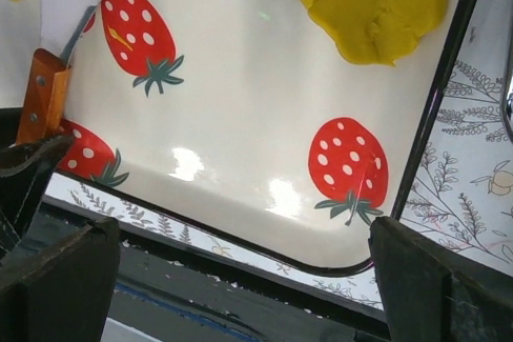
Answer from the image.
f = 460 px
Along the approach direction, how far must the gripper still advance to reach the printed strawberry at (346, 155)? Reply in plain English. For the fingertips to be even with the printed strawberry at (346, 155), the arm must advance 0.072 meters.
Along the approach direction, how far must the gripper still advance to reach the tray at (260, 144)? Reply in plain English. For the fingertips to be even with the tray at (260, 144), the arm must advance 0.090 meters.
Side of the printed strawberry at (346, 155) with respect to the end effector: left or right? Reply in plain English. In the photo, the printed strawberry at (346, 155) is found to the right of the gripper.
